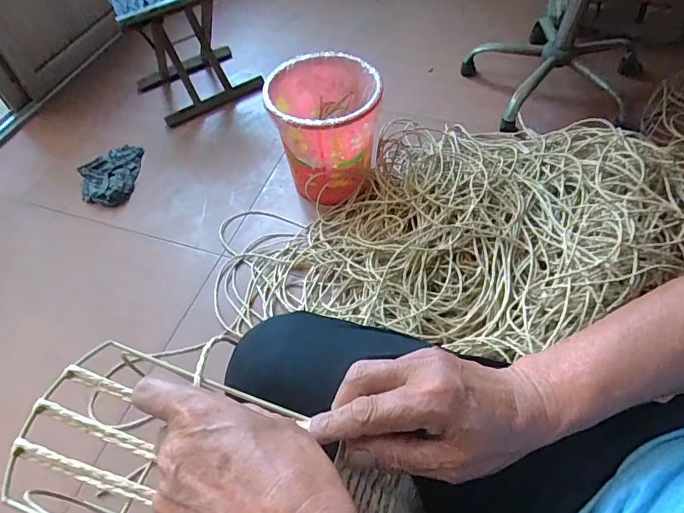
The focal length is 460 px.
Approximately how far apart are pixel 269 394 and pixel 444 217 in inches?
26.61

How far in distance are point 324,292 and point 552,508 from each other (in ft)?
2.090

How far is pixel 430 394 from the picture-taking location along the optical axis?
11.39 inches

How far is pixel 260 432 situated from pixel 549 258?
80.4 cm

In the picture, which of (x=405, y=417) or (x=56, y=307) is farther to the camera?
(x=56, y=307)

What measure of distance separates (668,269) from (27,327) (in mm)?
1236

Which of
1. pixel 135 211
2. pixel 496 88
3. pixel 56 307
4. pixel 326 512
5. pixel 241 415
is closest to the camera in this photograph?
pixel 326 512

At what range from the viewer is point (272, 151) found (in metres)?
1.220

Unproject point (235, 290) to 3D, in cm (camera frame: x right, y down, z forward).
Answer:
(-22.4, 7.1, 97.3)

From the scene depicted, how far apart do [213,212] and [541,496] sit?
0.915 meters

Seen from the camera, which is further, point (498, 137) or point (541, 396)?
point (498, 137)

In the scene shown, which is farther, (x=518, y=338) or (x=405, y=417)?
(x=518, y=338)

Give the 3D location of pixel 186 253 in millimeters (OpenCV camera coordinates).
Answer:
(-356, -6, 1056)

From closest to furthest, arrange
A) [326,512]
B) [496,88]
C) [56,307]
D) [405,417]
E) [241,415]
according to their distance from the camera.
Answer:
1. [326,512]
2. [241,415]
3. [405,417]
4. [56,307]
5. [496,88]

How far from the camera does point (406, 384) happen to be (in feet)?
1.001

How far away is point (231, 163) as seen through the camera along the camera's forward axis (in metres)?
1.184

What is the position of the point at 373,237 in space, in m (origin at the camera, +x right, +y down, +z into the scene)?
(0.066, -0.041, 0.972)

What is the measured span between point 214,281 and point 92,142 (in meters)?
0.564

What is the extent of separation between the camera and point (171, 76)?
1.272 m

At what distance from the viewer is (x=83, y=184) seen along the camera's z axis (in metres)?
1.148

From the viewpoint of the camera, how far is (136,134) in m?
1.221

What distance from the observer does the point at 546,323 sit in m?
0.786

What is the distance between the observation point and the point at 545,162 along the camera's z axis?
3.264 ft
